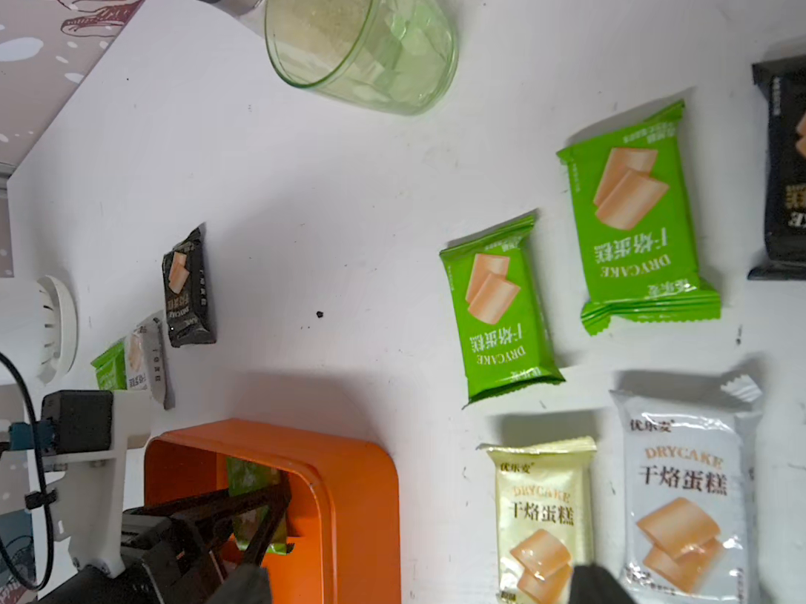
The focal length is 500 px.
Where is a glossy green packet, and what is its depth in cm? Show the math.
Position in the image: (647, 284)
Endpoints: (617, 131), (653, 321)
Span in pixels = sqrt((653 - 617)^2 + (321 - 131)^2) = 193 px
True span ≈ 7.6 cm
Depth = focal length * true span / span in pixels = 500 * 7.6 / 193 = 19.7 cm
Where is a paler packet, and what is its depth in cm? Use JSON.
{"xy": [692, 559], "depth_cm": 19.1}
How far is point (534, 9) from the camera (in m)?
0.246
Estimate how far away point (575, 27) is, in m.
0.234
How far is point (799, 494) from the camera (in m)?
0.184
